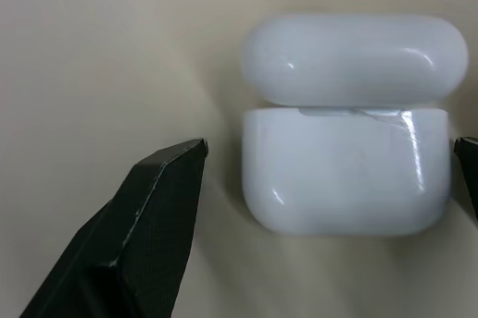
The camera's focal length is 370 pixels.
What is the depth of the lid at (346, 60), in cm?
8.3
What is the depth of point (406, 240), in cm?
9.6
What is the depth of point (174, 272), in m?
0.073
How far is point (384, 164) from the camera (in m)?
0.084
